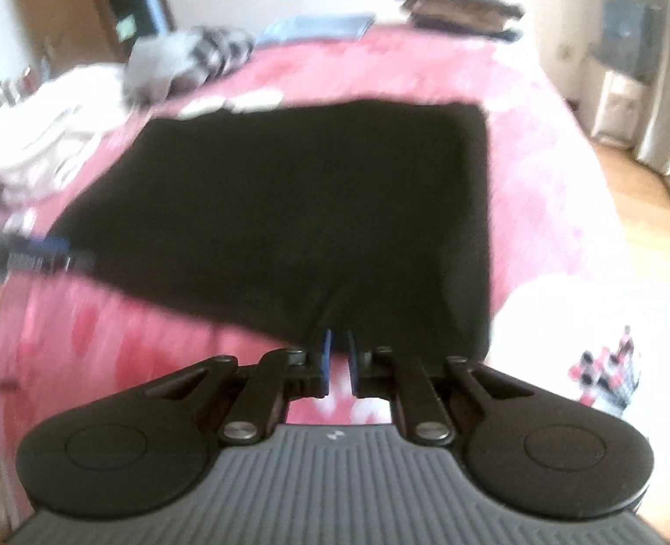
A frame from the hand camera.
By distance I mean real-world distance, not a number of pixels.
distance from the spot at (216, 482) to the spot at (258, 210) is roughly 9.0 inches
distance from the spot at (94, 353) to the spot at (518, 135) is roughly 16.7 inches
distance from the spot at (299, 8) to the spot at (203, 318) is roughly 68.5 inches
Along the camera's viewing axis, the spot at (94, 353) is 7.9 inches out.
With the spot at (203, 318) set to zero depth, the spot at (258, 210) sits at 1.8 inches.
